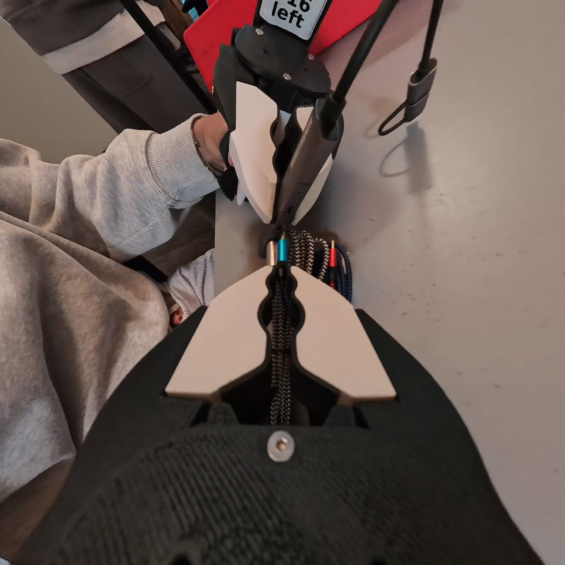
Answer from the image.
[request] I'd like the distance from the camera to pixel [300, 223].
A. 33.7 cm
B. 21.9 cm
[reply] B
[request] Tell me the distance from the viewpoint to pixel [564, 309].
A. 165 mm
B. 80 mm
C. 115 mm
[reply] C
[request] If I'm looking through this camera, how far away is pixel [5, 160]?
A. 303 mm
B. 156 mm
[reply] A
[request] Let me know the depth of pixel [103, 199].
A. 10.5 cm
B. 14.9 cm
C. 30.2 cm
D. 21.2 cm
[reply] C
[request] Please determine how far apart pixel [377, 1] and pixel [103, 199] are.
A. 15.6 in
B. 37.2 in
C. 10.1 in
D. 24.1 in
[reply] A
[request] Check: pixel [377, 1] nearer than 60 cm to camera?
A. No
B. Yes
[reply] B
